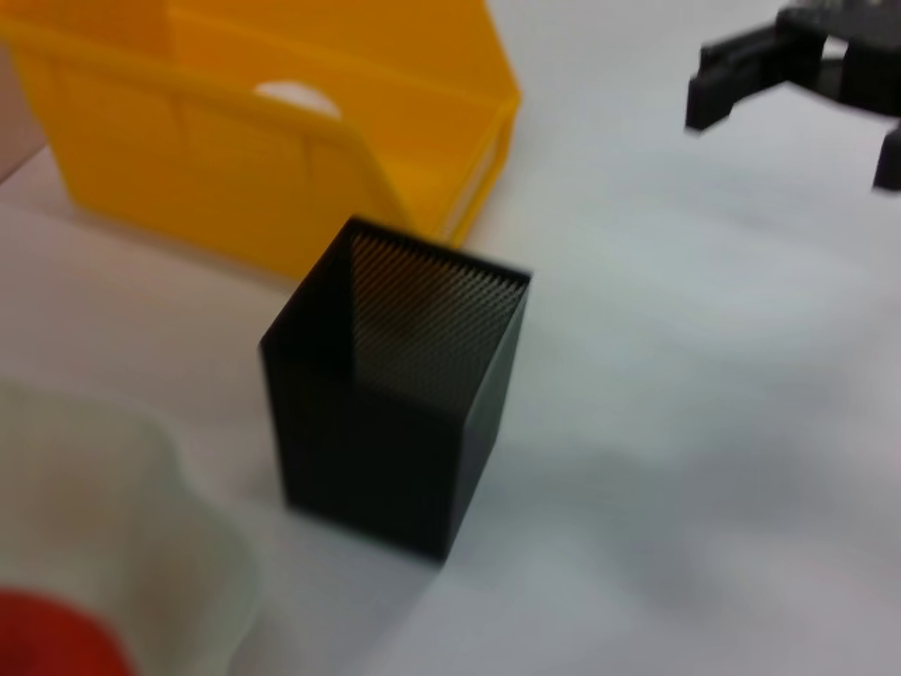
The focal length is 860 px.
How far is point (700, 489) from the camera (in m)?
0.382
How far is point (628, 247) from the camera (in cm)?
48.9
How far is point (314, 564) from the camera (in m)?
0.346
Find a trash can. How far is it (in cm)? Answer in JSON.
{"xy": [282, 154], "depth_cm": 36.2}
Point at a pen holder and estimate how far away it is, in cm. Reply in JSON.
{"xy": [394, 409], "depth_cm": 27.4}
